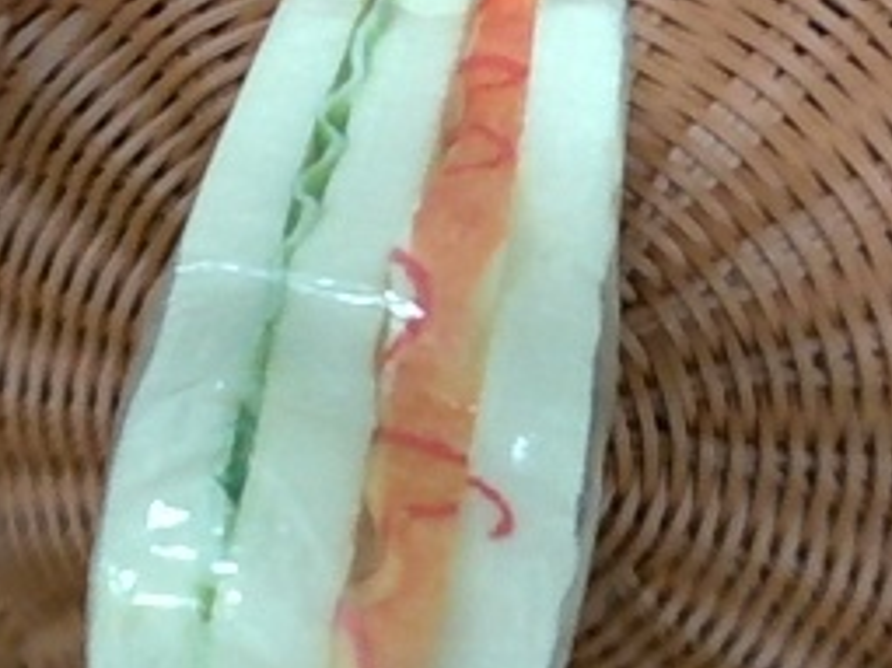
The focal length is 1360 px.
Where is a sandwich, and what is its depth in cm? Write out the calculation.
Position in the image: (372, 505)
Opposite edges: (117, 434), (587, 524)
Apparent size = √((587 - 117)² + (524 - 434)²) = 479 px
Real size ≈ 5.2 cm
Depth = focal length × real size / apparent size = 1360 × 5.2 / 479 = 14.8 cm
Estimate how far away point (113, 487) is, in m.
0.146
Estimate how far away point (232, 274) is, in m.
0.155
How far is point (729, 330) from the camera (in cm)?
24.0
